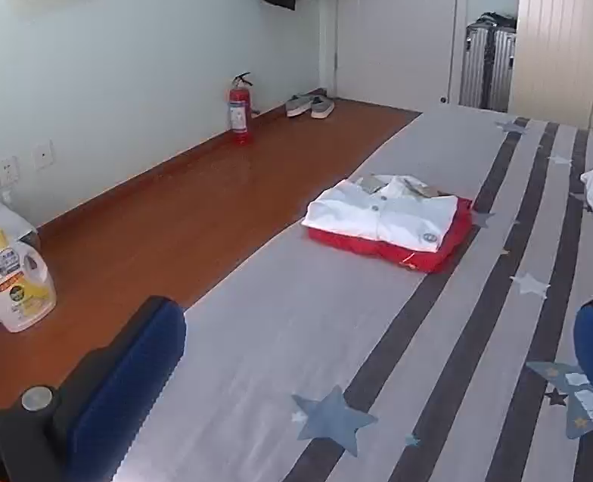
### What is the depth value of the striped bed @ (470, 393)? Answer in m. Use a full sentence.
The depth of the striped bed @ (470, 393) is 0.574 m.

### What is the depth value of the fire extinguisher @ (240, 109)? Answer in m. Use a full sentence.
The depth of the fire extinguisher @ (240, 109) is 2.500 m.

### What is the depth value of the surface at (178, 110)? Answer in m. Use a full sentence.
The depth of the surface at (178, 110) is 2.211 m.

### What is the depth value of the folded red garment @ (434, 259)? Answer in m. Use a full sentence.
The depth of the folded red garment @ (434, 259) is 0.787 m.

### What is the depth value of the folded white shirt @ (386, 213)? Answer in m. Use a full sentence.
The depth of the folded white shirt @ (386, 213) is 0.840 m.

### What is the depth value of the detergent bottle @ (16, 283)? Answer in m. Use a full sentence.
The depth of the detergent bottle @ (16, 283) is 1.243 m.

